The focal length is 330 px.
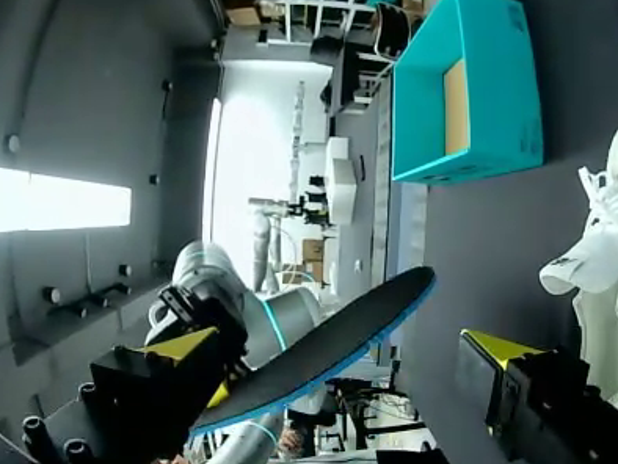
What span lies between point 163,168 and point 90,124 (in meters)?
1.854

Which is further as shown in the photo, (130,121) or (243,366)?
(130,121)

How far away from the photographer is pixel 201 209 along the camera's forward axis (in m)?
4.704

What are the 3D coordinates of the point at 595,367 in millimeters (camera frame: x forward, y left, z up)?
(207, -270, -138)

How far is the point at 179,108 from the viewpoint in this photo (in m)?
4.570

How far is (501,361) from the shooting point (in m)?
0.073

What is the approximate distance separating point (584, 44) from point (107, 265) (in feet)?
14.090

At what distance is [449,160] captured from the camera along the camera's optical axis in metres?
0.455

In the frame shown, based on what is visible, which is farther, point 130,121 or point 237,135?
point 237,135

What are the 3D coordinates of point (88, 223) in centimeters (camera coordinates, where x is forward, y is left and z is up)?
(179.4, 143.6, 3.6)

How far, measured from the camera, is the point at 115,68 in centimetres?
296.9

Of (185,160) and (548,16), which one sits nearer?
(548,16)

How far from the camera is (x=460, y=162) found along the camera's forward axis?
0.449 meters

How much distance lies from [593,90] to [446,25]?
1.121 ft

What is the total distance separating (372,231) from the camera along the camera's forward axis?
1.543 m

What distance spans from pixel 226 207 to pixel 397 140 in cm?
417.6

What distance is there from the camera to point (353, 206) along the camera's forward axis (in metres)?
2.085

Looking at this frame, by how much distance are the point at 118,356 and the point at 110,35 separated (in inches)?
157.02

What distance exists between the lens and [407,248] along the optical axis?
1047 millimetres

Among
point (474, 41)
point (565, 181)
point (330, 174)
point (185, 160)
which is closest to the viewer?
point (565, 181)

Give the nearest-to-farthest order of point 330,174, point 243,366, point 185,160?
1. point 243,366
2. point 330,174
3. point 185,160

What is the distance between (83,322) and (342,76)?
3.589 metres

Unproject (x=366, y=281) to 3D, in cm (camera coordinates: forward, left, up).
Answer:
(164.7, -28.8, -25.3)
